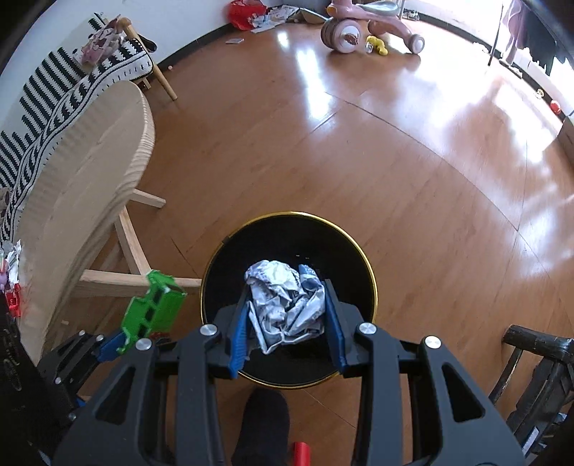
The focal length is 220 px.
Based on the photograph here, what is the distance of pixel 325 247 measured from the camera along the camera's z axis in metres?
0.349

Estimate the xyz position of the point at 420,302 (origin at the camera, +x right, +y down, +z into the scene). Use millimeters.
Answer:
(334, 167, 463)

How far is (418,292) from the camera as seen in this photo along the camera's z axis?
0.473 metres

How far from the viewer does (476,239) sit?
1.571 ft

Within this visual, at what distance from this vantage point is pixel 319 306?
0.332 ft

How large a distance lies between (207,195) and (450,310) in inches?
31.45

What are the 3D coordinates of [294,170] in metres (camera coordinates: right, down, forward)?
(0.020, -0.199, 0.652)

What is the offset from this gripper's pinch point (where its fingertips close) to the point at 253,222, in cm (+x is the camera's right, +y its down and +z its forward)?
(-5.3, -5.6, 19.5)

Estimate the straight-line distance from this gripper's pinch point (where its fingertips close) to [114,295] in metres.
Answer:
0.344

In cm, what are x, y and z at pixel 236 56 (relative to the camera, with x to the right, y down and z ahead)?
(-33.6, -117.7, 106.1)

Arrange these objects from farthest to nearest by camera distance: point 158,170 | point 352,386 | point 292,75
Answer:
point 292,75
point 158,170
point 352,386

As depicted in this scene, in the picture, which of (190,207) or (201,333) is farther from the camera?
(190,207)

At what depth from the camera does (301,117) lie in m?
0.732

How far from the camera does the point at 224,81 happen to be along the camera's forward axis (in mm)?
943

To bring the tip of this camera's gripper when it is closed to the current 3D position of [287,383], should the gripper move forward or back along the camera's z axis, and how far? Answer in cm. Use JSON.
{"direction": "forward", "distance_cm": 11.4}

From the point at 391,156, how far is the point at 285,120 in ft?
1.322

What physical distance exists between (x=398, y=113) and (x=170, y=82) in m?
1.480

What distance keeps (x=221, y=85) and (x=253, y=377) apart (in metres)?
1.230

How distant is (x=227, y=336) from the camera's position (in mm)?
73

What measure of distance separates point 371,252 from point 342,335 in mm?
495

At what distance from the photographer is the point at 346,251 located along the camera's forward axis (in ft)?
1.005

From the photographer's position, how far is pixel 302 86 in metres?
0.807

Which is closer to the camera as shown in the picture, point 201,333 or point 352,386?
point 201,333

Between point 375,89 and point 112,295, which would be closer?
point 112,295

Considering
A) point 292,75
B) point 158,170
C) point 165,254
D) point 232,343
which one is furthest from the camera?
point 292,75

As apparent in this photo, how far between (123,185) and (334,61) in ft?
3.913

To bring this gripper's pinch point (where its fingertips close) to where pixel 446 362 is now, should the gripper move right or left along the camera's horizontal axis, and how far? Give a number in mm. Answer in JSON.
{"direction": "right", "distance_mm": 52}
